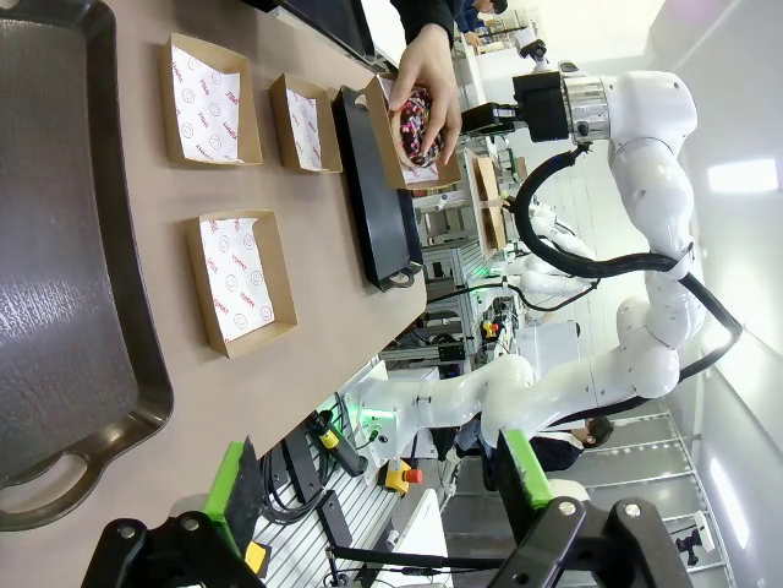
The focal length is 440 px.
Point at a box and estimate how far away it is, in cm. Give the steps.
Position in the image: (264, 229)
Edge pixels: (228, 212), (255, 349)
Size in the image = √((255 - 228)² + (349 - 212)²) = 140 px
Real size ≈ 15.6 cm
Distance from the camera = focal length × real size / size in the image = 440 × 15.6 / 140 = 49.0 cm
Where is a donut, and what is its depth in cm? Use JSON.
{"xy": [411, 119], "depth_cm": 50.0}
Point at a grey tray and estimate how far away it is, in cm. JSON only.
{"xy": [86, 388], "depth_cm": 28.3}
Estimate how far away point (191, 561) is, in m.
0.08
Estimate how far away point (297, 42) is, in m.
0.64
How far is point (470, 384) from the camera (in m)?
0.96
